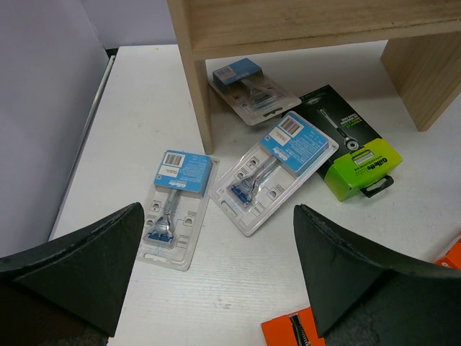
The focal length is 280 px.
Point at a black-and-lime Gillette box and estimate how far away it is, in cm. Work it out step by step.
Position in the image: (364, 160)
Opposite edges: (298, 106), (382, 190)
Span in pixels = √((382 - 298)² + (190 - 106)²) = 119 px
Real span ≈ 18.8 cm
Depth = focal length × real span / span in pixels = 280 × 18.8 / 119 = 44.2 cm
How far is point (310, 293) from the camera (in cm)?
12.1
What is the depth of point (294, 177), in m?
0.428
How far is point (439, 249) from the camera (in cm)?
40.1
